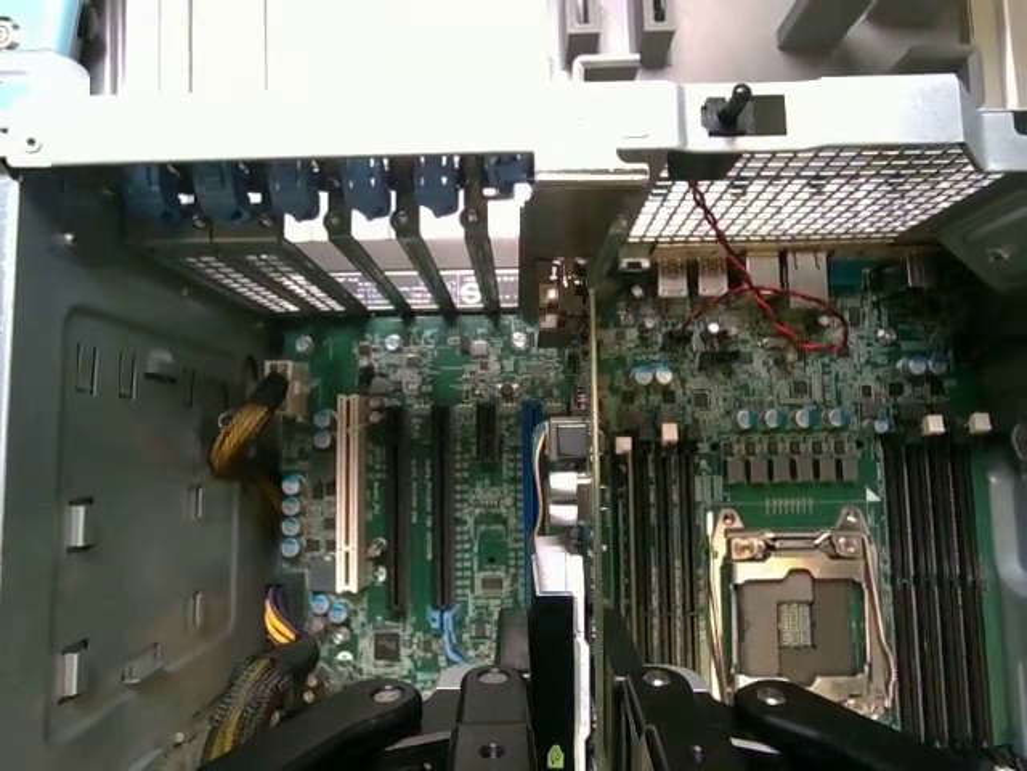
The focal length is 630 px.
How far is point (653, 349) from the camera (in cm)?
29.3
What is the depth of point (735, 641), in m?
0.277
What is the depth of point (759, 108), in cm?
14.6
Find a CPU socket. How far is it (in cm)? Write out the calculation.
Location: (803, 611)
Endpoints: (711, 614), (881, 609)
Apparent span = sqrt((881 - 711)**2 + (614 - 609)**2) = 170 px
Real span ~ 7.5 cm
Depth = focal length * real span / apparent span = 630 * 7.5 / 170 = 27.8 cm
